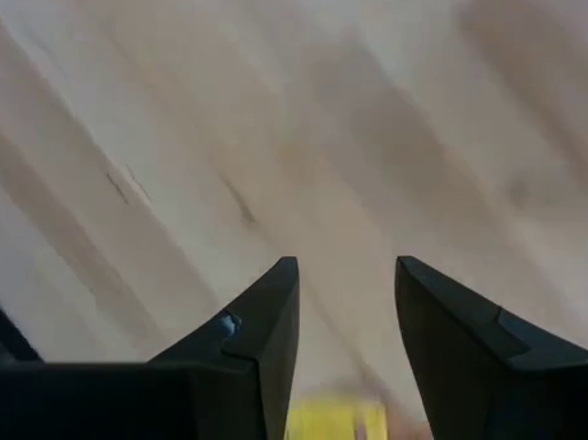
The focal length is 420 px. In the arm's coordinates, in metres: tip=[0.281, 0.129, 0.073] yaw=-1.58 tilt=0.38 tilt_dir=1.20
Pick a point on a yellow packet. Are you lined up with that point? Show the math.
Yellow packet: pixel (336, 420)
Where the gripper would land: (406, 213)
Offset right in the picture ≈ -0.027 m
Offset up in the picture ≈ -0.106 m
Picture right, in the arm's axes = (cos(yaw), sin(yaw)) = (cos(-1.58), sin(-1.58)) = (-0.009, -1.000)
Picture up, in the arm's axes = (-sin(yaw), cos(yaw)) = (1.000, -0.009)
Move = offset right * picture right + offset up * picture up = -0.027 * (-0.009, -1.000) + (-0.106) * (1.000, -0.009) = (-0.106, 0.028) m
New position = tip + move = (0.281, 0.129) + (-0.106, 0.028) = (0.175, 0.157) m
Length of the move = sqrt((-0.106)^2 + 0.028^2) = 0.110 m
Lined up (within 0.02 m)? 0.110 >= 0.02, so no
